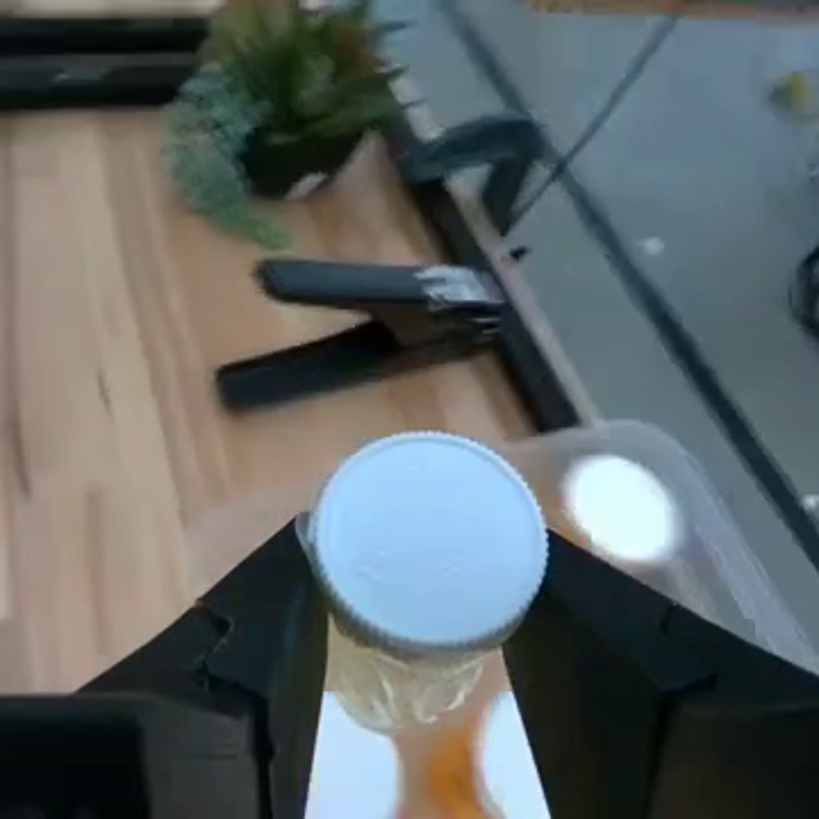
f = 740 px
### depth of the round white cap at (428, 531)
Around 0.084 m.

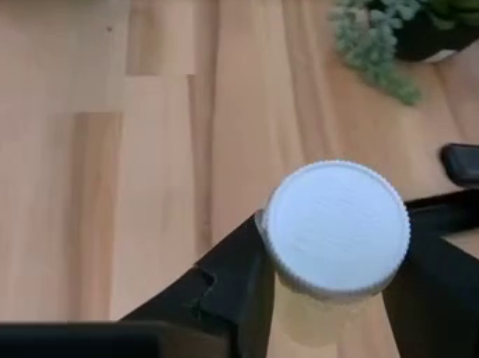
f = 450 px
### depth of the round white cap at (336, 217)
Around 0.084 m.

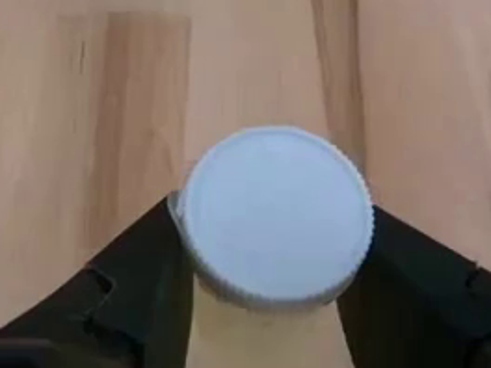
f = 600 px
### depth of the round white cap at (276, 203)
Around 0.084 m.

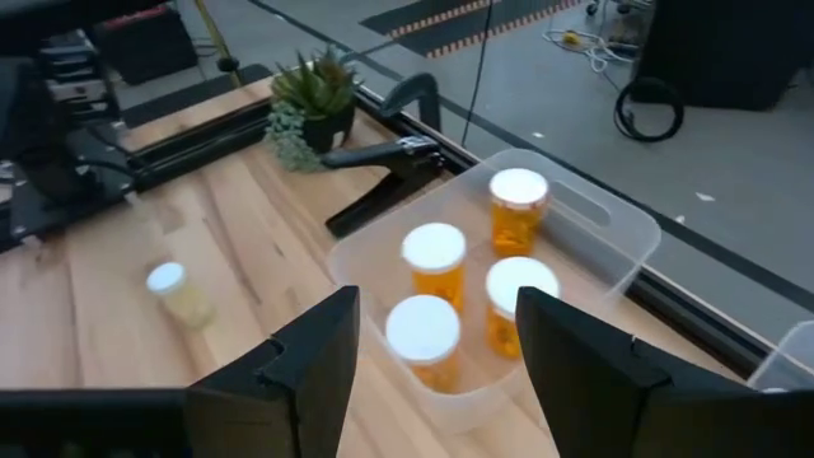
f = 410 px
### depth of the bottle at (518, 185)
Around 0.333 m.

